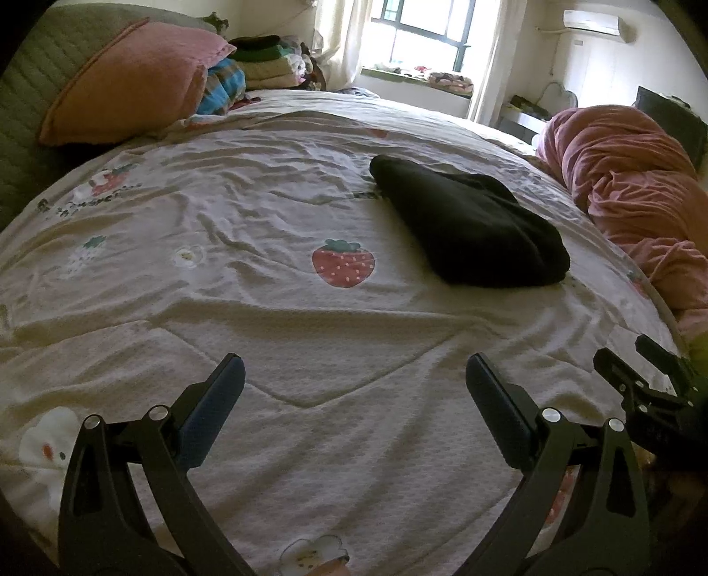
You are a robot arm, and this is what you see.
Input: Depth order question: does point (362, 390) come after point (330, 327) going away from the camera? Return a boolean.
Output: False
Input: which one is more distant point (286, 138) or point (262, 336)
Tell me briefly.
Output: Point (286, 138), by depth.
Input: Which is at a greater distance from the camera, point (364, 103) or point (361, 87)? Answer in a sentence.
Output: That's point (361, 87).
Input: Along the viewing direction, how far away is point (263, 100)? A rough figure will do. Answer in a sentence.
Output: The camera is 95 cm from point (263, 100).
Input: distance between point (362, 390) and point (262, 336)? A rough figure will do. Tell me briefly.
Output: Best guess: 7 cm.
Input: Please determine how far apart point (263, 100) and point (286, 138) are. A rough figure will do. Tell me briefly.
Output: Around 72 cm.
